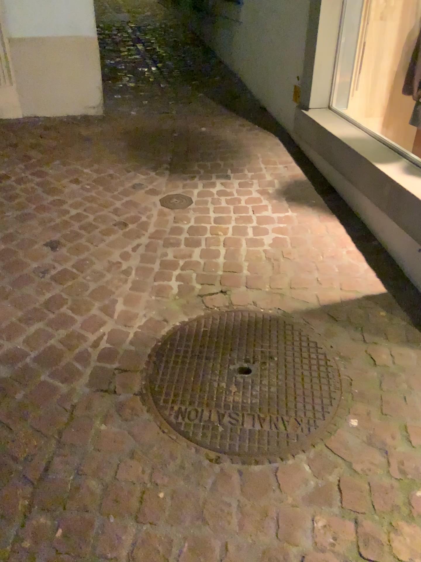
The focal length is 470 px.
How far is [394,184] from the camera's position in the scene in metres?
2.10

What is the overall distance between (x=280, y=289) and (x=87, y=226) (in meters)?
1.08

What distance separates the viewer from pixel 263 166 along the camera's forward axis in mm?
3131

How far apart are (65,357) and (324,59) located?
8.11 ft

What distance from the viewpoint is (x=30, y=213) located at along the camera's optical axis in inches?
98.5

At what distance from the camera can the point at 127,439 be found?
146cm

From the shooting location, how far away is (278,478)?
1.35 meters

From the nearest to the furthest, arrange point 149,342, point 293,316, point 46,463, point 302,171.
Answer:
point 46,463 → point 149,342 → point 293,316 → point 302,171

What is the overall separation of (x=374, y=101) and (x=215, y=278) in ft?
6.51

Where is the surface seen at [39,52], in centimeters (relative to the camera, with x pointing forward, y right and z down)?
(341, -124, -162)

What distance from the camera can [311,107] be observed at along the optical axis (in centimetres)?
315

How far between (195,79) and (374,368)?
13.6ft

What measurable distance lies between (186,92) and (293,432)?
3.92 m

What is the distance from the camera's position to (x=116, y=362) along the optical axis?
5.68 ft

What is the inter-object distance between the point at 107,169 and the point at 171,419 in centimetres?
196

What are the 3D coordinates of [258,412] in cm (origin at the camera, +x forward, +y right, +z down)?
(155, 16, 46)

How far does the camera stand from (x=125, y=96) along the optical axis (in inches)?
173

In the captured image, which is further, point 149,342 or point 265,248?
point 265,248

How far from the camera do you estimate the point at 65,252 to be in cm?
225

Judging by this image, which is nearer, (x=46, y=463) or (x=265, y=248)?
(x=46, y=463)

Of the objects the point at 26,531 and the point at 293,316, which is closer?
the point at 26,531

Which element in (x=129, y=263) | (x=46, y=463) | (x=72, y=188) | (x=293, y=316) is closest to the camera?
(x=46, y=463)

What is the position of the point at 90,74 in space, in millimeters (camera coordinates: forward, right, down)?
(3641, -935, -1562)
